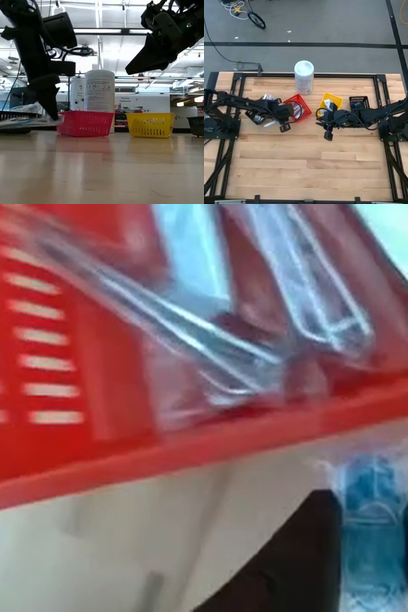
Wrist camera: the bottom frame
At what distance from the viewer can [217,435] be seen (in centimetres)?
9.9

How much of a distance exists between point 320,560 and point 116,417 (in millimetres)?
97

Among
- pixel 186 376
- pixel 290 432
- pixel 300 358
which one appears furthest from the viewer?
pixel 186 376

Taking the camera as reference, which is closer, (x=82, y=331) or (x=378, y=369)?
(x=378, y=369)

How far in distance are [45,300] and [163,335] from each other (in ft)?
0.136

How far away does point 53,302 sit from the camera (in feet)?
0.539

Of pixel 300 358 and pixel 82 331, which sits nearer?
pixel 300 358

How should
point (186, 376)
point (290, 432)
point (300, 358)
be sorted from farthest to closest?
1. point (186, 376)
2. point (300, 358)
3. point (290, 432)

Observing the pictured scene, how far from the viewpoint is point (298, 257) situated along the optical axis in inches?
5.30

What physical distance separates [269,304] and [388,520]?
6.6 centimetres

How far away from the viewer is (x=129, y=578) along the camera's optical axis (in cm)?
16.3

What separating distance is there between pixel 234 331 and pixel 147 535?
62 mm

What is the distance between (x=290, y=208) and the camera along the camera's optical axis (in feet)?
0.448

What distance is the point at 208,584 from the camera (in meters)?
0.155

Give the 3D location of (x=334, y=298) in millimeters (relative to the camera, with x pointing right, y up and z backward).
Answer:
(30, 25, -132)

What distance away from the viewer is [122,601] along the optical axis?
6.41 inches

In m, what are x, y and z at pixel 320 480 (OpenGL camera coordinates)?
(0.030, -0.019, -0.146)

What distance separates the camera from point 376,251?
0.446 feet

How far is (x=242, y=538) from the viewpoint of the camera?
0.153m

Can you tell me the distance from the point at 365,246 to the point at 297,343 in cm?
3.0

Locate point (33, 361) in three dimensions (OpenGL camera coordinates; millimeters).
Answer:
(-40, 11, -154)
